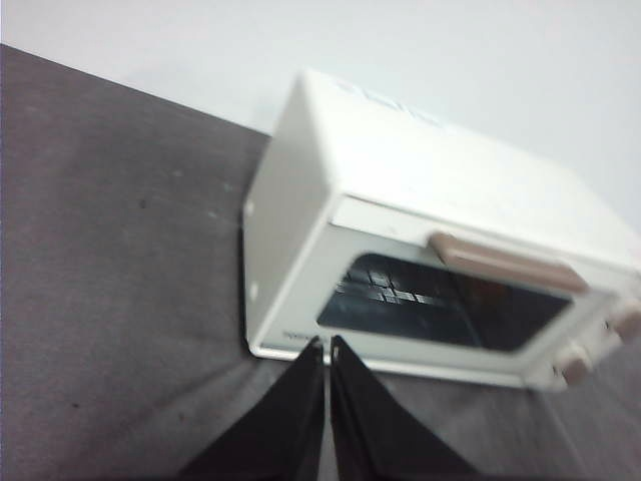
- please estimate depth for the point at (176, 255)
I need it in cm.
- ~46.6 cm.
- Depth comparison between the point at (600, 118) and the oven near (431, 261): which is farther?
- The point at (600, 118).
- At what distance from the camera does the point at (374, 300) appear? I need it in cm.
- ~49.8 cm.
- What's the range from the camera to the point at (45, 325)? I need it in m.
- ~0.351 m.
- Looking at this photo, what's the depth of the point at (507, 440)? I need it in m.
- ~0.459 m.
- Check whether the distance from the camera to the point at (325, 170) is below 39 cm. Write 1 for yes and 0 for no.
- 1
